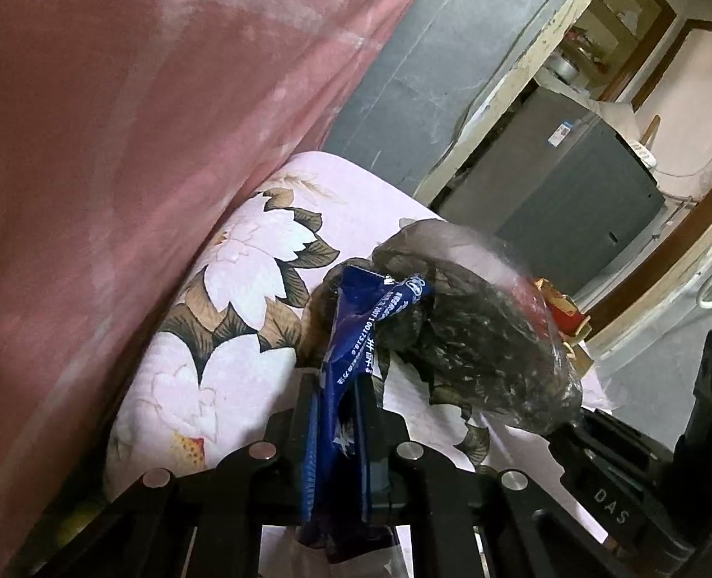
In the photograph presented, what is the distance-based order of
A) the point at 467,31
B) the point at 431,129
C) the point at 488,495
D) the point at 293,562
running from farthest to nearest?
the point at 431,129
the point at 467,31
the point at 293,562
the point at 488,495

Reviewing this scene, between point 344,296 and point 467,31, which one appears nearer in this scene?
point 344,296

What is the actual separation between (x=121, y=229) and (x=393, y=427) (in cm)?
9.3

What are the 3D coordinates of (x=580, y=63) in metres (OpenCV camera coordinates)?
(1.242, -1.215, 1.257)

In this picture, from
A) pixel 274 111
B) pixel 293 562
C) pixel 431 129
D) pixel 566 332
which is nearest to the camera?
pixel 293 562

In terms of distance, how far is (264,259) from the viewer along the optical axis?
0.182m

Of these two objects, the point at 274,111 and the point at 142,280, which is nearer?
the point at 142,280

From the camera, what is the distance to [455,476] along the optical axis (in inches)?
2.72

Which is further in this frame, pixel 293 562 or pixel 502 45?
pixel 502 45

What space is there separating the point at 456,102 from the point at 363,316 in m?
0.547

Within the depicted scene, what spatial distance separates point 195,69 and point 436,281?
0.428 feet

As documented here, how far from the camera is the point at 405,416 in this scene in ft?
0.542

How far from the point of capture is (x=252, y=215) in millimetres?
201

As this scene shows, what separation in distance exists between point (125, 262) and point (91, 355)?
3.3 cm

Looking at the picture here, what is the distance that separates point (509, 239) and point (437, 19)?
0.782 metres

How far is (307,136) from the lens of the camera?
33.8cm

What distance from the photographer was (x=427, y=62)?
47.9 cm

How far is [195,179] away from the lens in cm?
11.1

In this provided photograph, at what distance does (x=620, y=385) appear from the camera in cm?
78.5

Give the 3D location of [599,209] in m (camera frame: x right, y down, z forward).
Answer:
(0.825, -0.268, 0.923)

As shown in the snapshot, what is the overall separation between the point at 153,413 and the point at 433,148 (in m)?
0.605

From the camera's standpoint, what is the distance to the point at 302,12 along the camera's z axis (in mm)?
91

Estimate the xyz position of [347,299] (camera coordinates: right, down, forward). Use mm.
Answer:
(-3, 4, 132)
